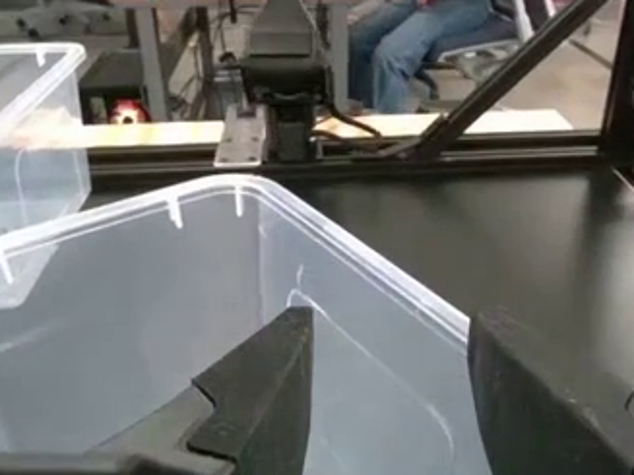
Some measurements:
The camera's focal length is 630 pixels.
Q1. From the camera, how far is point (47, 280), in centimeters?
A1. 32.9 cm

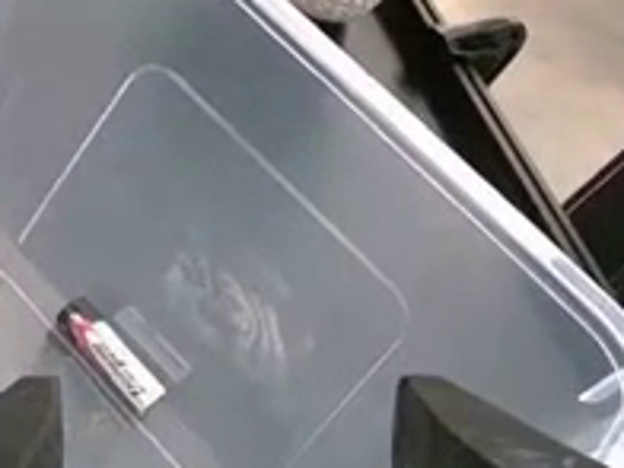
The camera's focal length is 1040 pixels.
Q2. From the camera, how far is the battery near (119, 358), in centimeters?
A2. 38.7 cm

